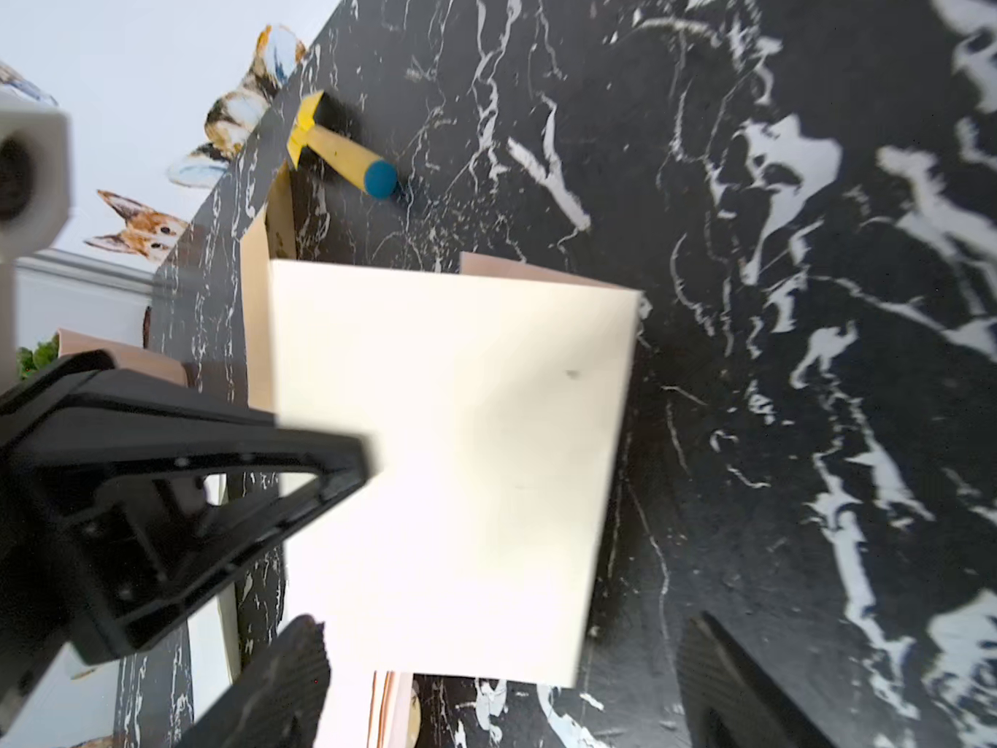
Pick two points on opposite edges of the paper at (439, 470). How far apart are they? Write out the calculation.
Actual span ≈ 13.2 cm
Edges: (423, 673), (455, 276)
Apparent span = √((455 - 423)² + (673 - 276)²) = 398 px
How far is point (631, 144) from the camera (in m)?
0.216
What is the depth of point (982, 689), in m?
0.123
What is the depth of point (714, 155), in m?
0.190
